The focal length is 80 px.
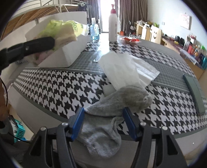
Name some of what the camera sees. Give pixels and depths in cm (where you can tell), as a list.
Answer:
- houndstooth table (54,87): 16.8 cm
- grey sock (116,101): 12.0 cm
- dark green phone (195,93)
- box (67,51): 18.2 cm
- blue bottle (94,32): 34.0 cm
- pack (62,30): 7.3 cm

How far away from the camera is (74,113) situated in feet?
0.422

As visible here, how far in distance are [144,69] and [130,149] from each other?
0.624 feet

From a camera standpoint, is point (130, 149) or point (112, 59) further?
point (112, 59)

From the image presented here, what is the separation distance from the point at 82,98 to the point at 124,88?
0.265 feet

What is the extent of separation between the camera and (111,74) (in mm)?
148

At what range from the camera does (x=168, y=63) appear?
22.6 cm

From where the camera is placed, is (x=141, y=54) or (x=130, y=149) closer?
(x=130, y=149)

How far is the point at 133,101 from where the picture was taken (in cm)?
11.5

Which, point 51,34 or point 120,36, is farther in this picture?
point 120,36

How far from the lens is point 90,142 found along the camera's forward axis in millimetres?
93

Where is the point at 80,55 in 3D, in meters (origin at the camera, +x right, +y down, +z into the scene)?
(-0.083, -0.115, 0.257)

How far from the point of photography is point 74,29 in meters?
0.080

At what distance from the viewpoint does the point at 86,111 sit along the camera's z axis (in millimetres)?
122

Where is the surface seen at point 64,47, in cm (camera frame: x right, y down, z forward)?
(-10.0, -10.4, 16.4)

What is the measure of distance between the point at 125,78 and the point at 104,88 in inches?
1.73

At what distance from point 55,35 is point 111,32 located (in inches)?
11.72

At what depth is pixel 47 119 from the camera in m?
0.118
